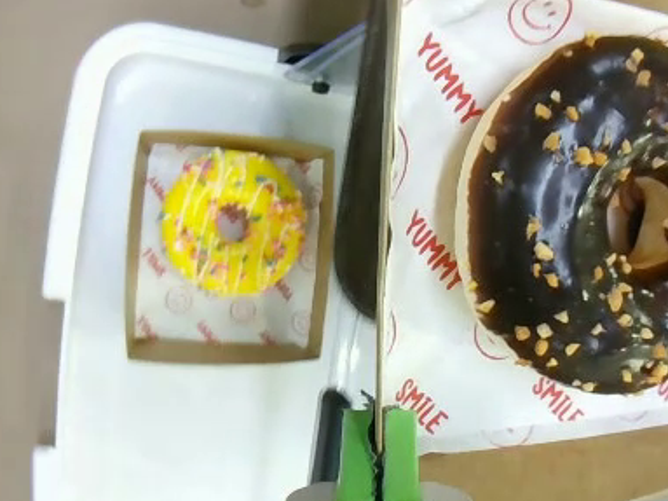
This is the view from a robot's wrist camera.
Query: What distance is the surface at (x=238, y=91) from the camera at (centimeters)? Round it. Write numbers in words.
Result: forty-one centimetres
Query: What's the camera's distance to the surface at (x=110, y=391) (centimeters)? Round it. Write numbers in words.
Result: forty centimetres
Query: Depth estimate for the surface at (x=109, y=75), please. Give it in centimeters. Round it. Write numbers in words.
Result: thirty-eight centimetres
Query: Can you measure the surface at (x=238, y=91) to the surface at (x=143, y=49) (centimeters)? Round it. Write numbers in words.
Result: seven centimetres
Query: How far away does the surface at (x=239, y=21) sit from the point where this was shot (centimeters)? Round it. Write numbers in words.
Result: forty-two centimetres
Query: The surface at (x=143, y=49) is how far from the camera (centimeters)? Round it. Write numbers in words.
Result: thirty-eight centimetres
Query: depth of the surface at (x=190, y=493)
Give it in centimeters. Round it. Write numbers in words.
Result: forty-two centimetres
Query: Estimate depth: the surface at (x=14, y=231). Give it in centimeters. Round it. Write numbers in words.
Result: thirty-eight centimetres
